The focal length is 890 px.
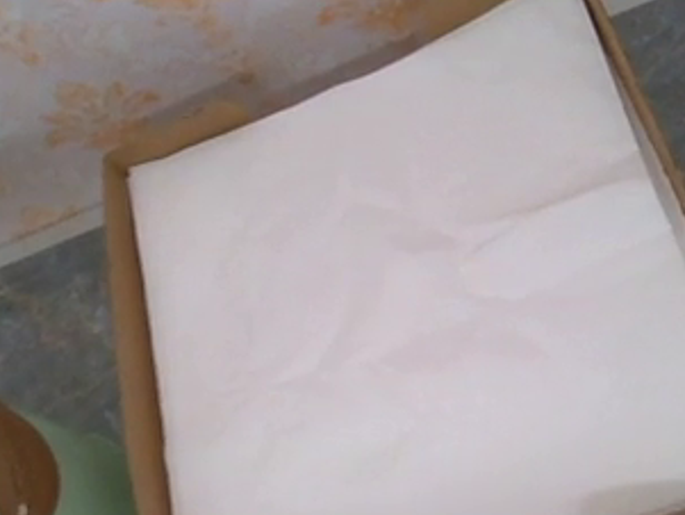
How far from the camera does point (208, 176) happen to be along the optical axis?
0.379 meters

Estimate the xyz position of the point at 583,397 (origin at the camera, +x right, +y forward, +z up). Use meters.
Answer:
(0.077, 0.281, -0.045)

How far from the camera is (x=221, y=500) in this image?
0.316 m

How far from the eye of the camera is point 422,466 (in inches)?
11.59

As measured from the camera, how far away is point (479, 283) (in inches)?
12.32

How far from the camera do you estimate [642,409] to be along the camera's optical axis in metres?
0.271

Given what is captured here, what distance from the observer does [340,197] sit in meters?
0.351

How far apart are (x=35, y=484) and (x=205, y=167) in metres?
0.148

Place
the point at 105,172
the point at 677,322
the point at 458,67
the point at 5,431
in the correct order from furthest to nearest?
the point at 105,172 > the point at 458,67 > the point at 5,431 > the point at 677,322

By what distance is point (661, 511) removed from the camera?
0.253m

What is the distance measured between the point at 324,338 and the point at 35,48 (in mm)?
177

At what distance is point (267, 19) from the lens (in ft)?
1.289

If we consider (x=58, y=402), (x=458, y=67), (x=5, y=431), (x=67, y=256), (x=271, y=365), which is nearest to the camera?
(x=5, y=431)

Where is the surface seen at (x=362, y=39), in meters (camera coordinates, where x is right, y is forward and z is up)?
(0.009, 0.414, 0.097)

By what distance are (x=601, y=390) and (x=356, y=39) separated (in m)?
0.207

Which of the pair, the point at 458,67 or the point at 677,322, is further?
the point at 458,67

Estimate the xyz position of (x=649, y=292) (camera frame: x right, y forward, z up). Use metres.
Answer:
(0.099, 0.285, -0.012)

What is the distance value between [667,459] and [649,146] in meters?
0.107

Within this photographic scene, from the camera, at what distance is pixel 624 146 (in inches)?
12.21

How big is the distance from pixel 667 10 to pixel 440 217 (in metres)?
0.142

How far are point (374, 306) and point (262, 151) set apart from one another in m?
0.090

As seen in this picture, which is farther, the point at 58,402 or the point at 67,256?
the point at 67,256

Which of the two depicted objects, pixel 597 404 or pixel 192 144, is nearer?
pixel 597 404
